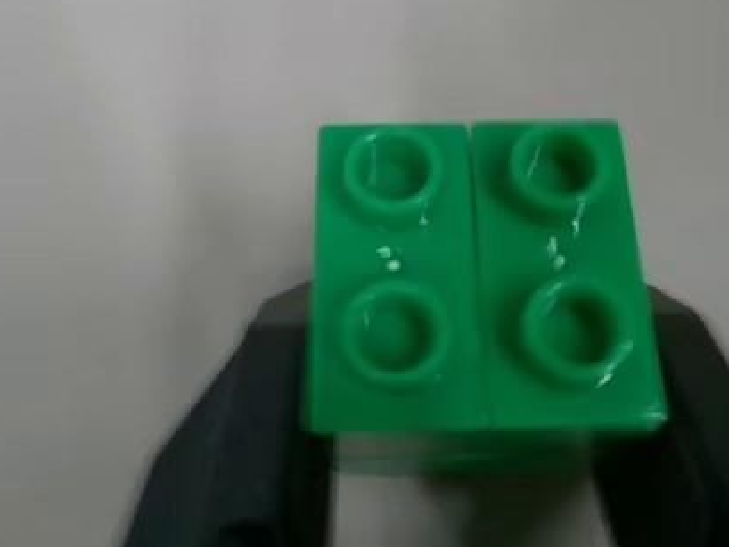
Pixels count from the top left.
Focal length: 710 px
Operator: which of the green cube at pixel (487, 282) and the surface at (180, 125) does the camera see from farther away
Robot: surface at (180, 125)
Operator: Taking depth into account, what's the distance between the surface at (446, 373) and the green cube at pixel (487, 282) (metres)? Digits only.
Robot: 0.010
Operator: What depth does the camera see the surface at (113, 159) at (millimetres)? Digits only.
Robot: 122
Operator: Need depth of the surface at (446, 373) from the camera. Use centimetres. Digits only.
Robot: 6.7
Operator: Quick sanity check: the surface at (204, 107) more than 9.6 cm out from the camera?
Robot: Yes
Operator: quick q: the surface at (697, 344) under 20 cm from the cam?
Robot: Yes
